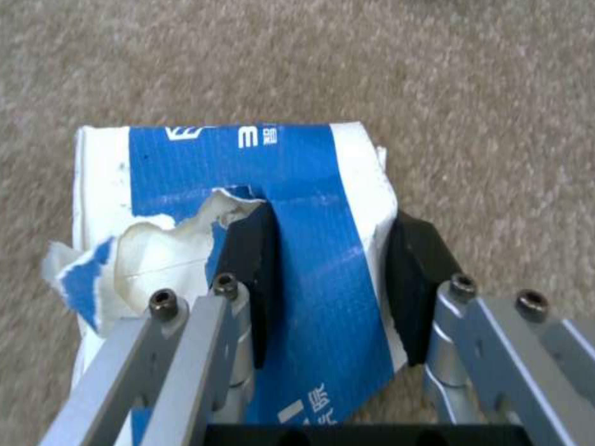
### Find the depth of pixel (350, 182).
approximately 12.6 centimeters

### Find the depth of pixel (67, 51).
approximately 18.6 centimeters

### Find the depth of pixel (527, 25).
approximately 18.6 centimeters

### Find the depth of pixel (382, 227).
approximately 12.1 centimeters

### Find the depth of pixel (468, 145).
approximately 16.6 centimeters

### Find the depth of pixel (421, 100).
approximately 17.4 centimeters

